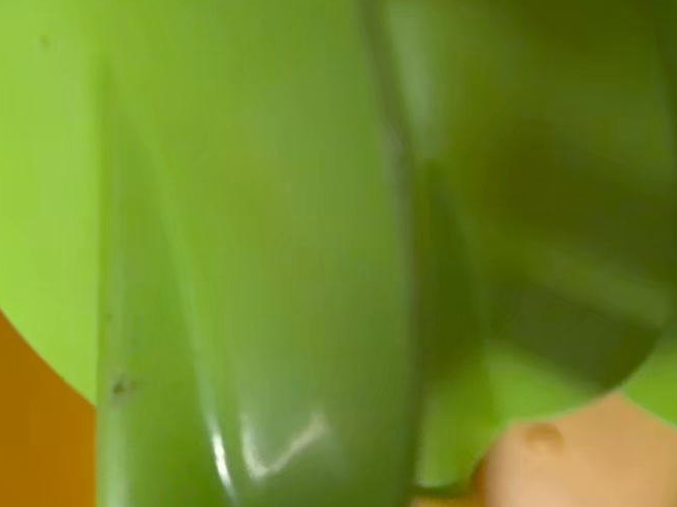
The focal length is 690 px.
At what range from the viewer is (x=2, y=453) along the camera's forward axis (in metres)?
0.10

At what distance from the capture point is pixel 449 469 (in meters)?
0.12

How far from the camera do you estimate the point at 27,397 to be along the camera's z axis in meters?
0.11

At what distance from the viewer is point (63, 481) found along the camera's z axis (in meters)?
0.12

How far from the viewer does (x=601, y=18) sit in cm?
9.6
